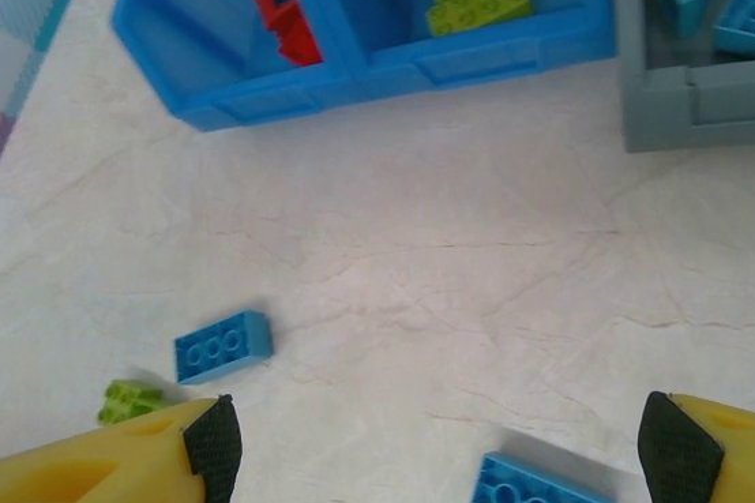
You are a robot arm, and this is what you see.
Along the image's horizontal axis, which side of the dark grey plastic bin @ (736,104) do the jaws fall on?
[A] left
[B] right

[A] left

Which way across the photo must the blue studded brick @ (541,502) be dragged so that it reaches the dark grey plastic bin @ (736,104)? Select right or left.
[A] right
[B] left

[A] right

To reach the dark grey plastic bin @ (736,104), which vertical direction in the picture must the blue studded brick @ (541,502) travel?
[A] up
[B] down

[A] up

